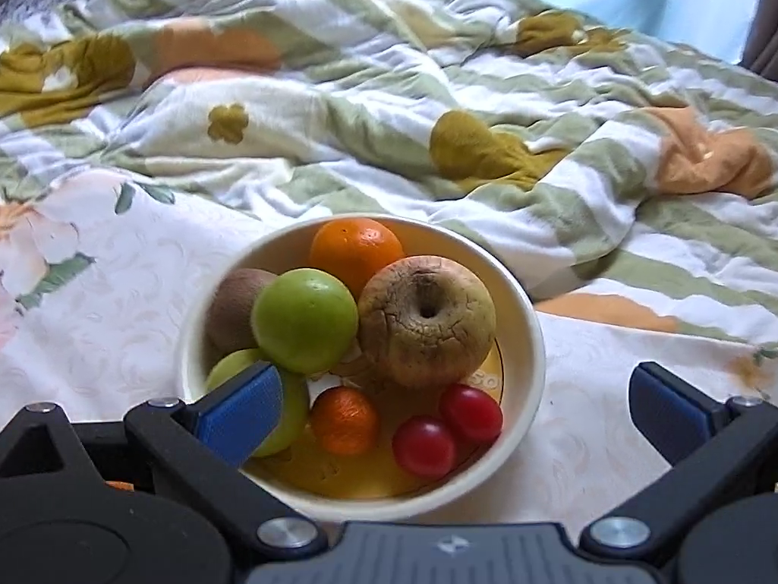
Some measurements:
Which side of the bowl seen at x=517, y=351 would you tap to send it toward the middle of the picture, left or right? right
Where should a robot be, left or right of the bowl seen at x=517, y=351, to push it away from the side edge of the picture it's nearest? right
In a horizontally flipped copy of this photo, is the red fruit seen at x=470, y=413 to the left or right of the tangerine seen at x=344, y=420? left
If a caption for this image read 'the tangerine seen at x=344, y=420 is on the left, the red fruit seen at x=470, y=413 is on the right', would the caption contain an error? no
